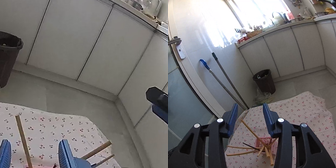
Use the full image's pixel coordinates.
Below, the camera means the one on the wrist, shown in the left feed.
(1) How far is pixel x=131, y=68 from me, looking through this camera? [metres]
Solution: 1.451
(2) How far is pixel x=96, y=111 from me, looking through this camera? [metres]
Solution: 1.357
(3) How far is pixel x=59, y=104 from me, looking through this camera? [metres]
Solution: 1.207
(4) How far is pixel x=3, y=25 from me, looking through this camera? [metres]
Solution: 1.070
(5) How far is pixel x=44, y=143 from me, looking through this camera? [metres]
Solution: 0.511
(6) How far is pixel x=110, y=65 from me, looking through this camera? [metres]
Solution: 1.400
